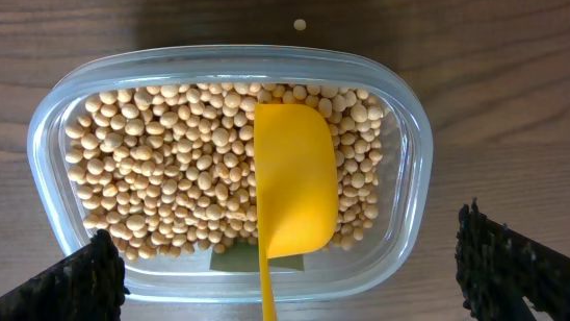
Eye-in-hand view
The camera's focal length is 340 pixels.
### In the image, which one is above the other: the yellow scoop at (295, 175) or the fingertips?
the yellow scoop at (295, 175)

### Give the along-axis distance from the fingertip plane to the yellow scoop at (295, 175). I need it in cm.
4.2 cm

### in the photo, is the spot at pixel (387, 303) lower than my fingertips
yes

